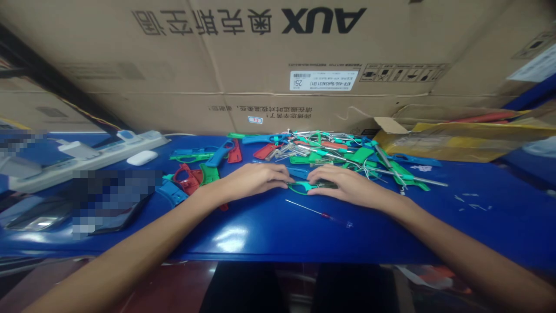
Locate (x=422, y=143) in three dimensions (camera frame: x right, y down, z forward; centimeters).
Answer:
(35.4, -4.4, 35.3)

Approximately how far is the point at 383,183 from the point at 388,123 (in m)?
0.201

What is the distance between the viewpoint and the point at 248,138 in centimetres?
42.4

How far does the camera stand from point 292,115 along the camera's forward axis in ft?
1.310

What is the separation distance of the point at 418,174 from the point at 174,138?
0.728m

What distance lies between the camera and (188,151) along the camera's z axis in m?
0.401

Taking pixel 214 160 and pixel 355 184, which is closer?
pixel 355 184

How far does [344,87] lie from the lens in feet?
1.065

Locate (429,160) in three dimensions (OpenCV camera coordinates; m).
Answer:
(0.403, 0.016, 0.385)

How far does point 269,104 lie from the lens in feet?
1.224

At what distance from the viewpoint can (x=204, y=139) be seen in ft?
1.474

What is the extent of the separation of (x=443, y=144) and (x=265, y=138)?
459 mm

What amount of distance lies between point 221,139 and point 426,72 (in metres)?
0.545

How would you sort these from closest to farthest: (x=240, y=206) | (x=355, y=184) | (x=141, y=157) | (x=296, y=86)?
(x=355, y=184), (x=240, y=206), (x=296, y=86), (x=141, y=157)

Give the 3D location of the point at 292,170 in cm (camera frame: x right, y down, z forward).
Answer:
(2.5, 4.6, 34.4)

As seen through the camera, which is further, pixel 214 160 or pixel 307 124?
pixel 307 124

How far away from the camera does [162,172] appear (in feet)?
1.095

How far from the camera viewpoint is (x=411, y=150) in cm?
37.3

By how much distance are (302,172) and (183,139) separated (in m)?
0.409

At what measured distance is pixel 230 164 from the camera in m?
0.366

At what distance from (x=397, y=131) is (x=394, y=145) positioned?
56 mm

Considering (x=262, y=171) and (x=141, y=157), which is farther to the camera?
(x=141, y=157)

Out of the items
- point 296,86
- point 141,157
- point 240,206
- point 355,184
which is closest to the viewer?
point 355,184
